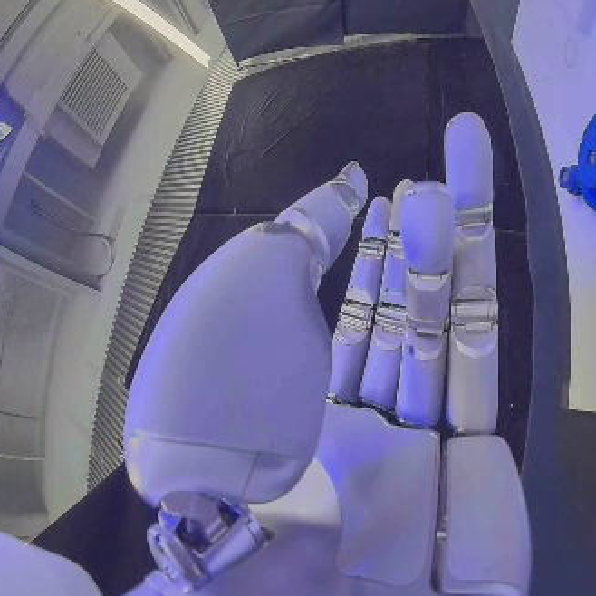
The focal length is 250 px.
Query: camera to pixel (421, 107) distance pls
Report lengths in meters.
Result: 0.730 m
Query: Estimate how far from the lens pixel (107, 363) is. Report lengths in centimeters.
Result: 116.7 cm
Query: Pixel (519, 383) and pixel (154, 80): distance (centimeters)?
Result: 285.9 cm
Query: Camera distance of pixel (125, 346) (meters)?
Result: 1.116 m
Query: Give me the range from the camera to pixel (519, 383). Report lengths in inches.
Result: 18.9 in
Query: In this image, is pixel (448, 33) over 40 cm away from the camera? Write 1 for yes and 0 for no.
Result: 1
